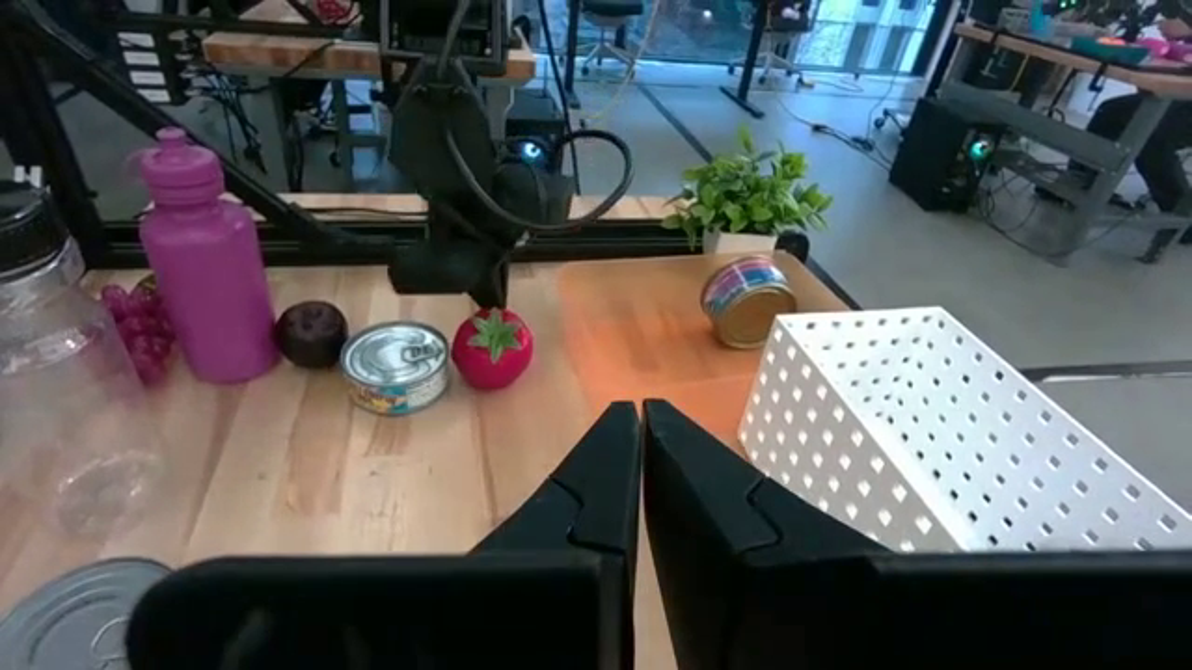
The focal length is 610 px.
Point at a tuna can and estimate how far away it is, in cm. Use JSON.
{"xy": [397, 365], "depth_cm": 48.1}
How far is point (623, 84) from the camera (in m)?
4.239
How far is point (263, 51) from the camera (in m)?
1.433
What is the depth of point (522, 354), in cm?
50.0
